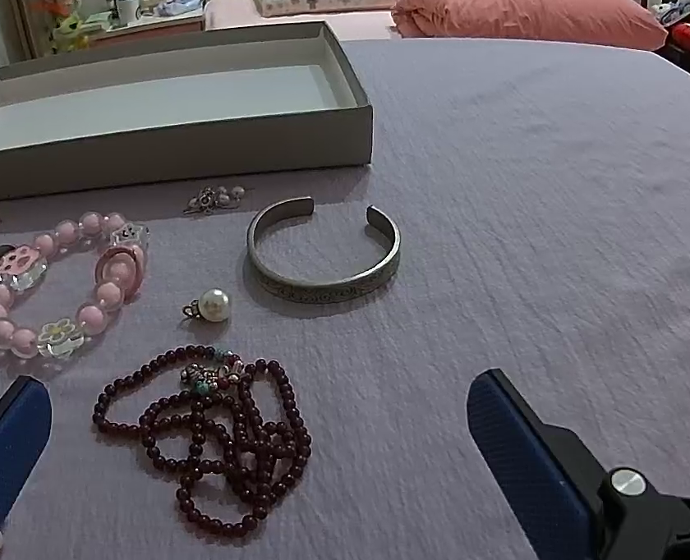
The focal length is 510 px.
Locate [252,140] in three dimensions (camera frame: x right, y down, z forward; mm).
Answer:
(-47, -72, 251)

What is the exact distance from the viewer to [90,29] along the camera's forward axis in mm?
1653

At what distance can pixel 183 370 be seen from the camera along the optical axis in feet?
0.552

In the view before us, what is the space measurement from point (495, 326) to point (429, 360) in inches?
1.26

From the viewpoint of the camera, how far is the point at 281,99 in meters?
0.342

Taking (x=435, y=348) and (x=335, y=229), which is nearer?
(x=435, y=348)

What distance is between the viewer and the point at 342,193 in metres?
0.254

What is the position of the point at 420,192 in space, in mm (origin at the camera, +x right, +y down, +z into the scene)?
(39, -44, 255)

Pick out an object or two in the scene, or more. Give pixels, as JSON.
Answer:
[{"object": "dark red bead strand", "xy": [216, 439]}]

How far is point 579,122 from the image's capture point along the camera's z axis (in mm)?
326

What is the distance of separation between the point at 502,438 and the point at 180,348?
119mm

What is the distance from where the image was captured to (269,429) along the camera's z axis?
15.0cm

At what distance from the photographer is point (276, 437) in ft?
0.491

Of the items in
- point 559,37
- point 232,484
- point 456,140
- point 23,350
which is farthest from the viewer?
point 559,37

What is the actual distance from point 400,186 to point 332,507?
6.68 inches

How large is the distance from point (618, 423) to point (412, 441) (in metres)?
0.074

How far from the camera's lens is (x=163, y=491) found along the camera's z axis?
135mm

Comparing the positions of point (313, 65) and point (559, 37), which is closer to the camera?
point (313, 65)
